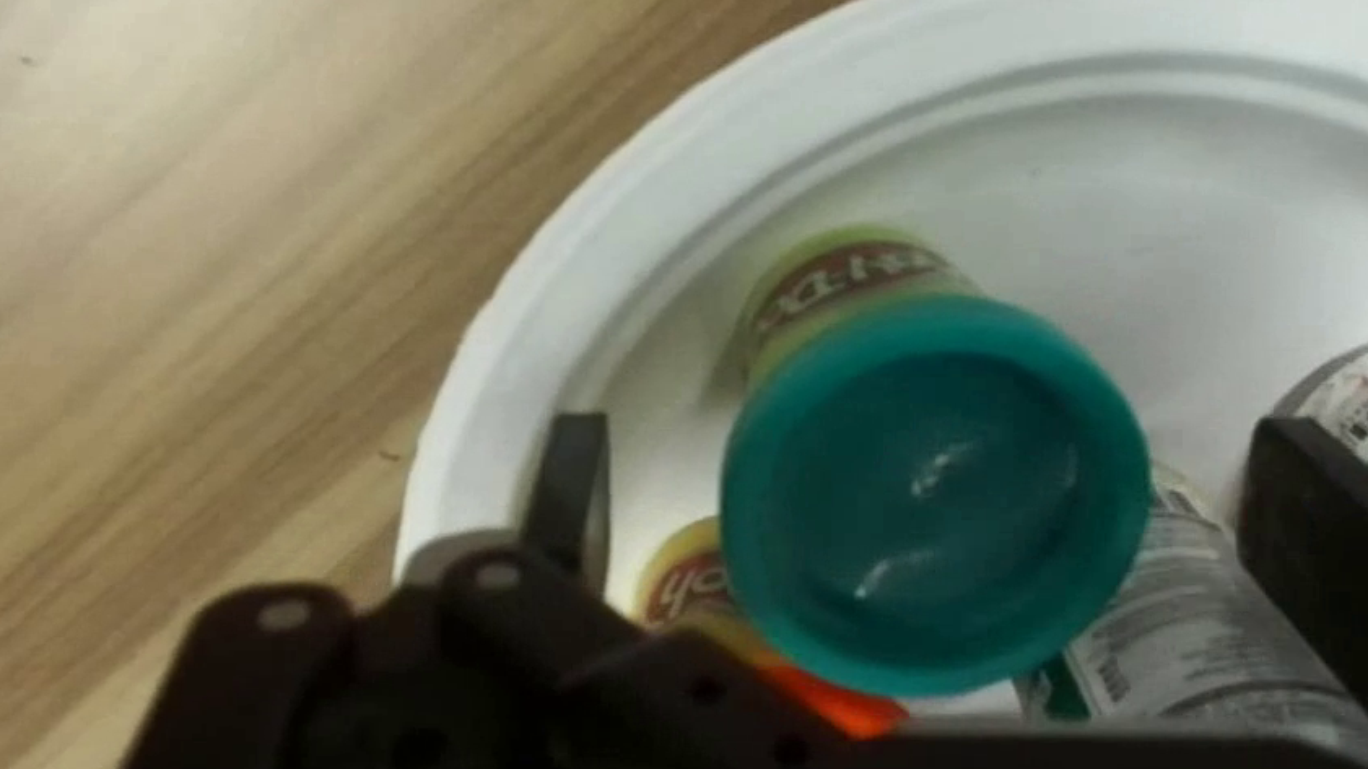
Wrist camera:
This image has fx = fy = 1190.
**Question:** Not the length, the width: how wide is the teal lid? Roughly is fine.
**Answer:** About 5 centimeters.

